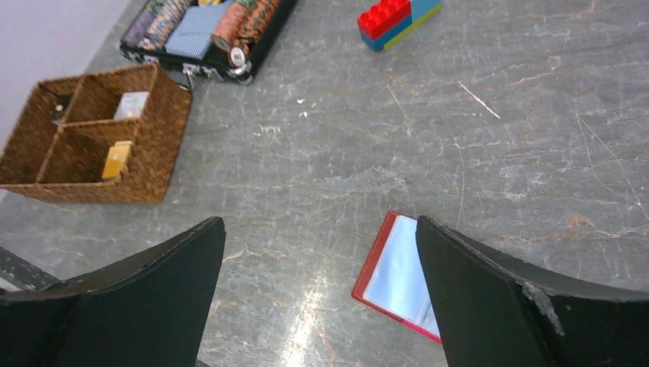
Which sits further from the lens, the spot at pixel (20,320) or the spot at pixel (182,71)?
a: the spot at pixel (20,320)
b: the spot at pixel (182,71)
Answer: b: the spot at pixel (182,71)
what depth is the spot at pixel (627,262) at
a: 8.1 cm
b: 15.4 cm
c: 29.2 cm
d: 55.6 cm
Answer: c: 29.2 cm
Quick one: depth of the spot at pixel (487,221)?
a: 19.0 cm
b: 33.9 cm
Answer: b: 33.9 cm
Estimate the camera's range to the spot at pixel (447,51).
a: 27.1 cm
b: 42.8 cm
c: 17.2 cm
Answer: b: 42.8 cm
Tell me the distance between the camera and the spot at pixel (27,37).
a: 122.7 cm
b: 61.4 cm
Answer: b: 61.4 cm
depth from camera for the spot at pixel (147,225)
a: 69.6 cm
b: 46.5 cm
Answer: b: 46.5 cm
